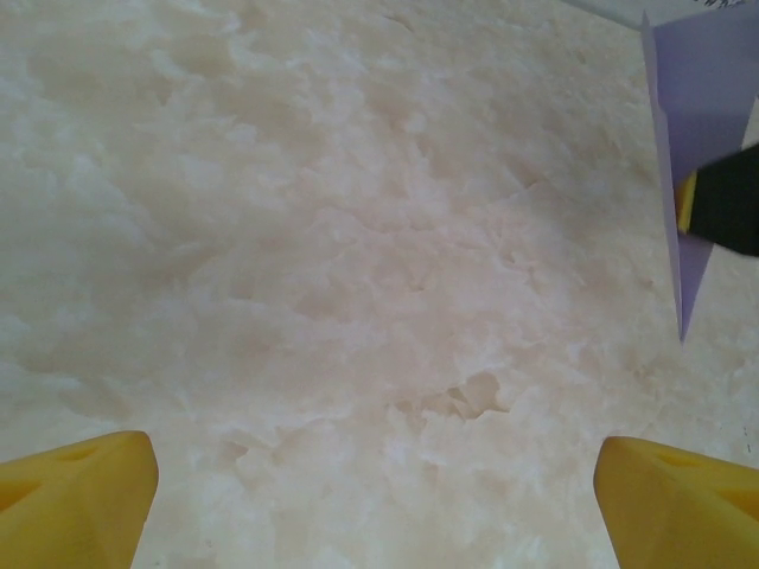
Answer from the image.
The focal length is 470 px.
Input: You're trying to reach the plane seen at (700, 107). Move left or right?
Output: The plane seen at (700, 107)? right.
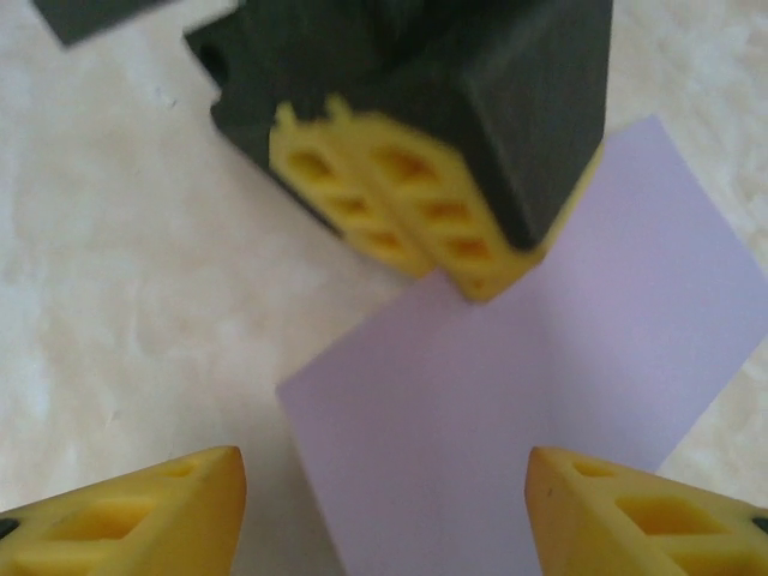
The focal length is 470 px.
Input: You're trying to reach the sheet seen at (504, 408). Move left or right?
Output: The sheet seen at (504, 408)? right.
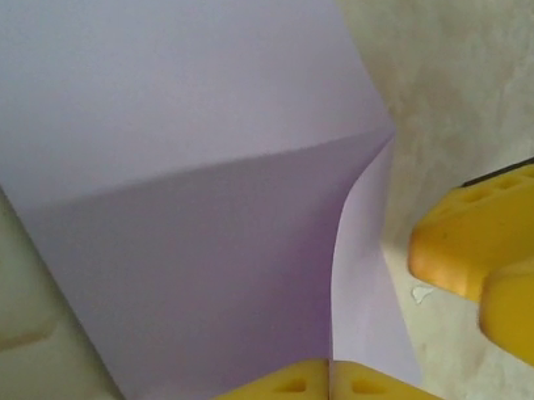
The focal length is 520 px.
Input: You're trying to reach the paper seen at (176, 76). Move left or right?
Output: The paper seen at (176, 76)? left.
